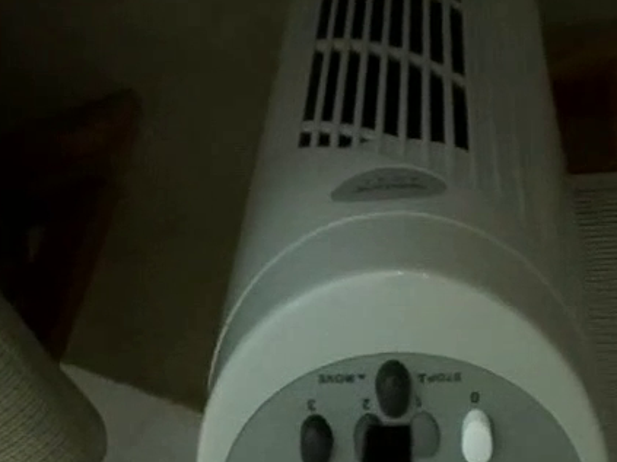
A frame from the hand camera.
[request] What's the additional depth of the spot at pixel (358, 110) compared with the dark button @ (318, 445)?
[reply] Roughly 5.9 centimeters
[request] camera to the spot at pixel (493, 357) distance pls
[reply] Roughly 33.9 centimeters
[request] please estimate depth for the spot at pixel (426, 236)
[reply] Roughly 34.7 centimeters
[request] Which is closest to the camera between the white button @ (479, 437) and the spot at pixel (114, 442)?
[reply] The white button @ (479, 437)
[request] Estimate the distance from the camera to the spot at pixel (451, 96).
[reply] Roughly 42.6 centimeters
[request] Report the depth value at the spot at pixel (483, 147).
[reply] Roughly 40.4 centimeters
